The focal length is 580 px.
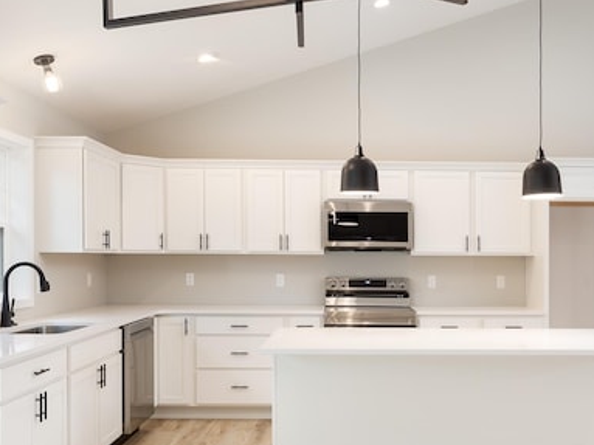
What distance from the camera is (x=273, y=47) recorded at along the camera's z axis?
469cm

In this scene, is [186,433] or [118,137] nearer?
[186,433]

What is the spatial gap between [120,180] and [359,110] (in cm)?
217

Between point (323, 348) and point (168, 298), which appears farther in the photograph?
point (168, 298)

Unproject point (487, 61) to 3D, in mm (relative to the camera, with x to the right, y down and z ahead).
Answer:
(1764, -1485, 5490)

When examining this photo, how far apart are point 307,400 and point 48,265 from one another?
233 centimetres

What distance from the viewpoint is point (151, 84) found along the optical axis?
4.69 metres

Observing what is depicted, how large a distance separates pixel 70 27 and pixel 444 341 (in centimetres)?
277

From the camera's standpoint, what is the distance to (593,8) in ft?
18.0

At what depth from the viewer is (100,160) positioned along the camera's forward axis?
14.8ft

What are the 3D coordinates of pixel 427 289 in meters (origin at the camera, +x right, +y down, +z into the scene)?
(1.20, 0.62, 5.37)

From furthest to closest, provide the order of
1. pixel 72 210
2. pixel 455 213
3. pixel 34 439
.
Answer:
pixel 455 213 → pixel 72 210 → pixel 34 439

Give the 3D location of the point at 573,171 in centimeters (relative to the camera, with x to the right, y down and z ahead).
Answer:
(228, -42, 486)

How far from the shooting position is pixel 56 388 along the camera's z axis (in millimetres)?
3074

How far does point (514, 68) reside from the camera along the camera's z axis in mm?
5491

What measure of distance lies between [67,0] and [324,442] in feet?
9.01

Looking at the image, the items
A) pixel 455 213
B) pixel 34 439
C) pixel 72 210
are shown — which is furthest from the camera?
pixel 455 213

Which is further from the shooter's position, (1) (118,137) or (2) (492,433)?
(1) (118,137)

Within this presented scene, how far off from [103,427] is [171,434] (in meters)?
0.82

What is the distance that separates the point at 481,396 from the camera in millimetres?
3112

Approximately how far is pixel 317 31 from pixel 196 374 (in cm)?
294

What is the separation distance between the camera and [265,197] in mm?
5033

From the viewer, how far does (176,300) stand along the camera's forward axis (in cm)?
540
